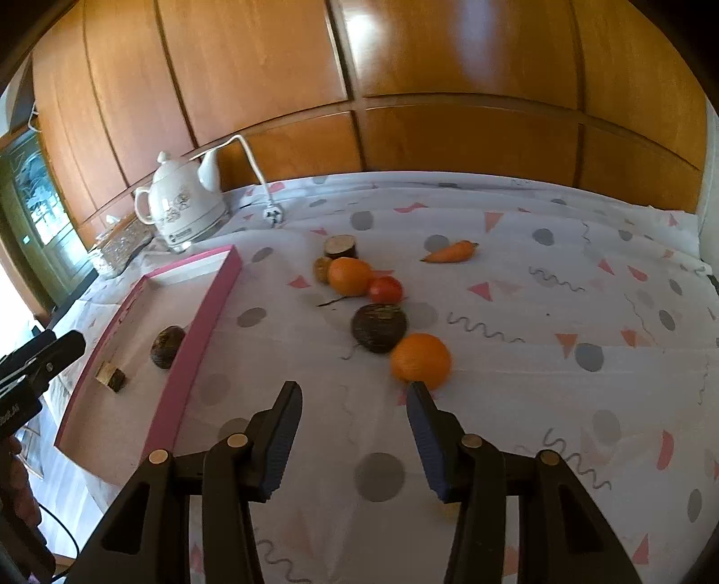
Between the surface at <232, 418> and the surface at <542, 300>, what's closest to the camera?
The surface at <232, 418>.
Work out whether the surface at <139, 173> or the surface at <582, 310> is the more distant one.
The surface at <139, 173>.
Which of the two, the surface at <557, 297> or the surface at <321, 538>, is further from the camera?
The surface at <557, 297>.
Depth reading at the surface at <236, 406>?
7.5 in.
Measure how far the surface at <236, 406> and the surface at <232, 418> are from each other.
0.4 in.
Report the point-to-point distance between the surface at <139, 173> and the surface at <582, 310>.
39.4 in.
